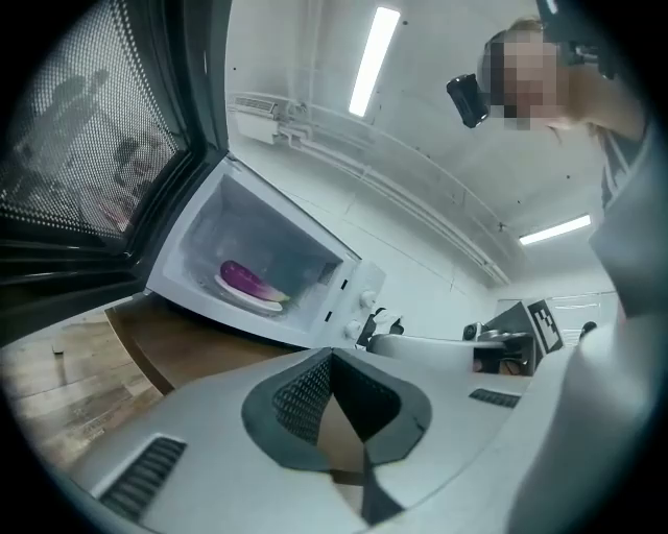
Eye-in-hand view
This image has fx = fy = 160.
[INFO] the purple eggplant at (242, 278) depth (from camera): 28.8cm
[INFO] pixel (349, 371) depth from viewpoint: 8.1cm
[INFO] distance from camera to pixel (471, 345): 8.1cm
[INFO] pixel (407, 286) z distance from camera: 248.8cm
[INFO] pixel (448, 185) distance from lens: 219.5cm
[INFO] pixel (222, 141) camera range: 14.1cm
[INFO] which nearer pixel (326, 194) vs pixel (365, 290): Pixel (365, 290)
